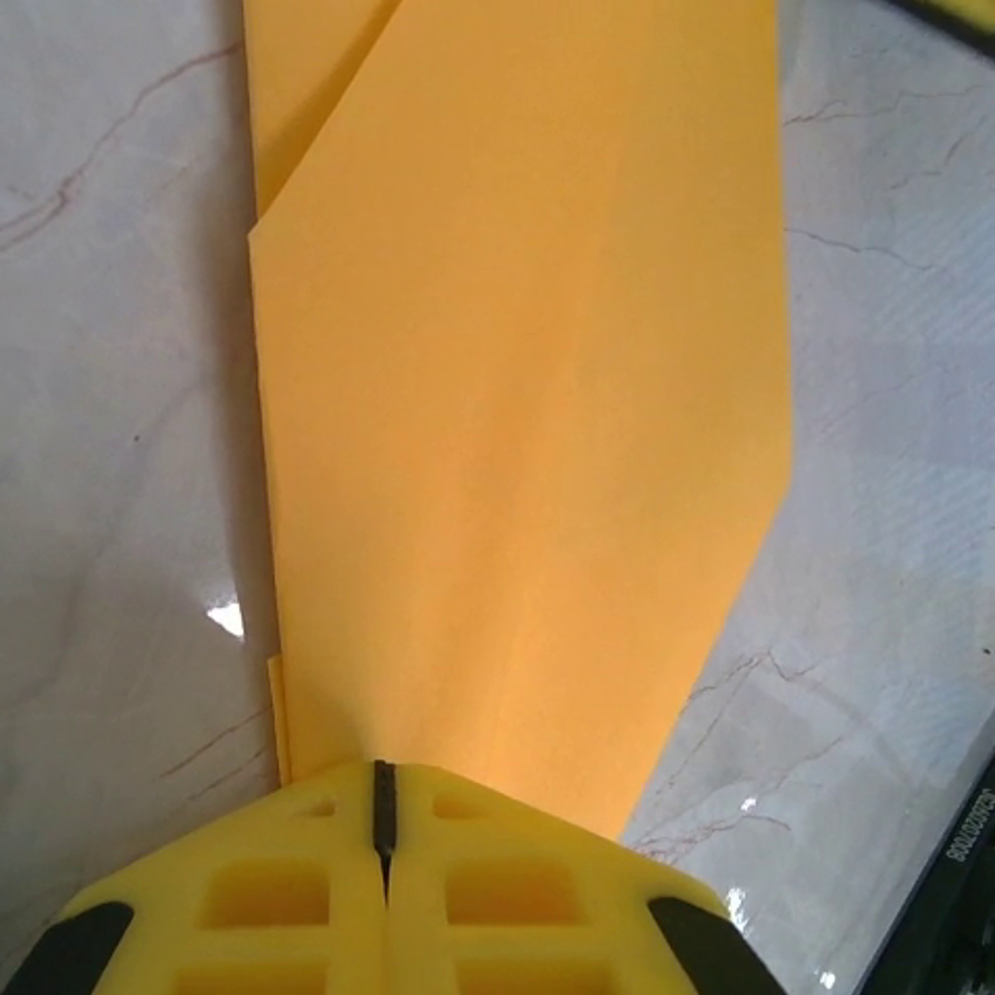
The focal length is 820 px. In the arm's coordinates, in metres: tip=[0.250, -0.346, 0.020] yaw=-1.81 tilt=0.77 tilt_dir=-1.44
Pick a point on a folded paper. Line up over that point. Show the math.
Folded paper: at (527, 398)
Spot straight below the gripper: (364, 798)
Gap right in the picture ≈ 0.023 m
Gap up in the picture ≈ 0.046 m
Picture right, in the arm's axes = (cos(yaw), sin(yaw)) = (cos(-1.81), sin(-1.81)) = (-0.237, -0.972)
Picture up, in the arm's axes = (-sin(yaw), cos(yaw)) = (0.972, -0.237)
Move = gap right × picture right + gap up × picture up = 0.023 × (-0.237, -0.972) + 0.046 × (0.972, -0.237) = (0.039, -0.033) m
Goal = tip + move = (0.250, -0.346) + (0.039, -0.033) = (0.289, -0.379) m
Distance to move = √(0.039² + (-0.033)²) = 0.051 m
Lined up before the move (within 0.02 m)? 0.051 ≥ 0.02, so no
